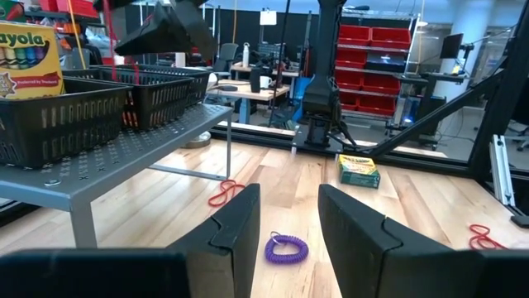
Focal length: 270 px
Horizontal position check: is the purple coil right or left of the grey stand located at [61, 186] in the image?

right

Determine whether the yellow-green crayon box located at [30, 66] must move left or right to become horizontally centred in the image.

right

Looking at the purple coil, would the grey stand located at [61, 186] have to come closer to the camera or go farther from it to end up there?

farther

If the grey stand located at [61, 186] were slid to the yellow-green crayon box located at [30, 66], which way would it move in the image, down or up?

up

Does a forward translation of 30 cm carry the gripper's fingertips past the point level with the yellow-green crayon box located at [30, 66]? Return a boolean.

true

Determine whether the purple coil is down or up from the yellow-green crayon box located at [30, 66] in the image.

down

